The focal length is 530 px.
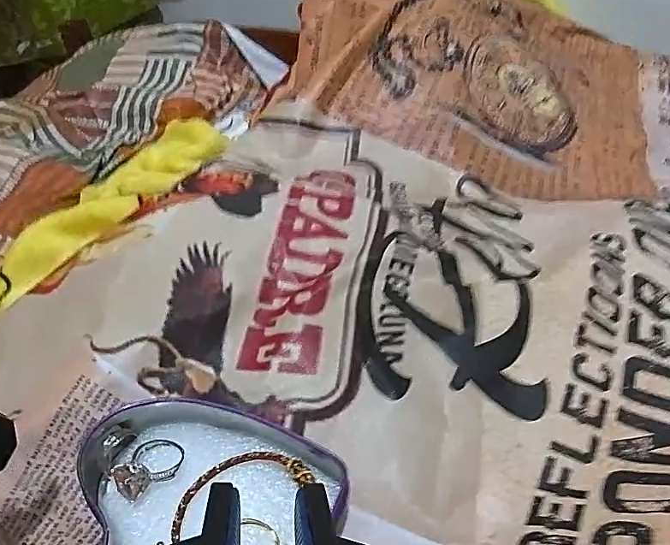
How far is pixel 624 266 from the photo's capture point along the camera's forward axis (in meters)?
0.280

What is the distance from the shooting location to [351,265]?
0.897ft

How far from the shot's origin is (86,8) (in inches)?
49.22

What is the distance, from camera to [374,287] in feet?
0.870

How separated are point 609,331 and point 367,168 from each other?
25.5cm

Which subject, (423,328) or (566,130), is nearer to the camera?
(423,328)

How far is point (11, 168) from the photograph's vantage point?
661mm

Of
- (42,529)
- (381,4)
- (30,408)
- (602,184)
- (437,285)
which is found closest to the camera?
(42,529)

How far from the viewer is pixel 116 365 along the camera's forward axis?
0.223 m

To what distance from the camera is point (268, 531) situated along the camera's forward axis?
6.64 inches

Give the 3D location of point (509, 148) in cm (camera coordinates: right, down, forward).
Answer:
(16.3, -11.9, 46.8)

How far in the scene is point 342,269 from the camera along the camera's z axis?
0.272 metres

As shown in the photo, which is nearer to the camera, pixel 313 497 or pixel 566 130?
pixel 313 497

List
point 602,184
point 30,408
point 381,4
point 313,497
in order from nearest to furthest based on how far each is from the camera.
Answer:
point 313,497 < point 30,408 < point 602,184 < point 381,4

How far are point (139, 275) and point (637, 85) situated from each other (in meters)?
0.641

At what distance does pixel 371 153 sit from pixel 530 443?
11.96 inches

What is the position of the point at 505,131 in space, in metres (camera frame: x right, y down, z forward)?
(0.162, -0.138, 0.474)

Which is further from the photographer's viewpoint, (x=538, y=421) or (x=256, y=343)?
(x=256, y=343)

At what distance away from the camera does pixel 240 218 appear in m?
0.287

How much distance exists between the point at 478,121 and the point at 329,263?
27.3cm

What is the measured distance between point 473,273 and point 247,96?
2.324ft

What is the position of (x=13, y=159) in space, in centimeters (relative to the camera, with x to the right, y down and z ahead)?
(-46.7, -19.0, 67.5)

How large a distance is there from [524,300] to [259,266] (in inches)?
5.33
